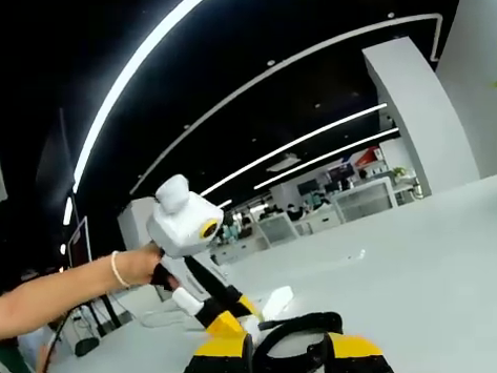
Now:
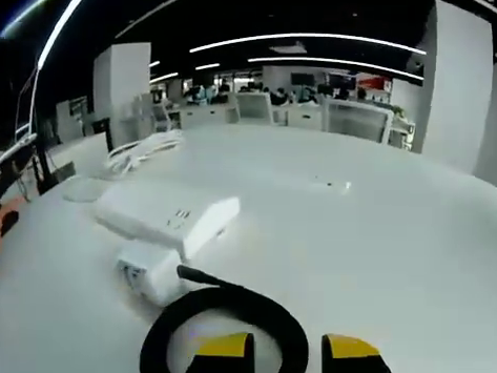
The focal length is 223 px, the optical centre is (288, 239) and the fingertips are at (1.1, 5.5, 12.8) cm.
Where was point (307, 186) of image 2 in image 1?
[335, 266]
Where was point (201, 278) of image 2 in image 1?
[273, 325]
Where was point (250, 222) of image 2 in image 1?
[302, 299]
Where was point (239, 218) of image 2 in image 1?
[294, 299]
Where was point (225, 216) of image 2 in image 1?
[284, 299]
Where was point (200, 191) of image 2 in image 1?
[260, 292]
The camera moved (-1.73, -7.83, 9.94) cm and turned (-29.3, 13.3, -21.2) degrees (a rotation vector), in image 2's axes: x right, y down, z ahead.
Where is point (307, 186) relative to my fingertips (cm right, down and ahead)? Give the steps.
Same point in image 1: (335, 266)
Lens distortion: too large to triangulate
Depth by eye ≈ 32.8 cm
Right of the camera ≈ 2.8 cm
Down from the camera ≈ -8.1 cm
Offset = (right, down, depth) − fingertips = (2.8, -8.1, 32.8) − (1.1, 5.5, 12.8) = (1.7, -13.6, 20.0) cm
Between the fingers? no
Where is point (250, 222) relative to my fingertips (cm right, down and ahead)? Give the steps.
Same point in image 1: (302, 299)
Lens distortion: small
With the camera's turn undone = (302, 299) rotated by (29.3, -13.3, 21.2) degrees = (248, 176)
Disparity in y = 176 − 222 = -46 px
Pixels from centre = 176 − 239 = -63 px
Depth = (focal length × move down − pixels from centre × move ahead) ÷ disparity = (223 × (-7.83) − (-63) × 9.94) ÷ (-46) = (-1746.09 − (-626.22)) ÷ (-46) = -1119.87 ÷ (-46) = 24.3 cm
Right of the camera ≈ -4.2 cm
Down from the camera ≈ -2.0 cm
Offset = (right, down, depth) − fingertips = (-4.2, -2.0, 24.3) − (1.1, 5.5, 12.8) = (-5.3, -7.5, 11.5) cm
Between the fingers? no
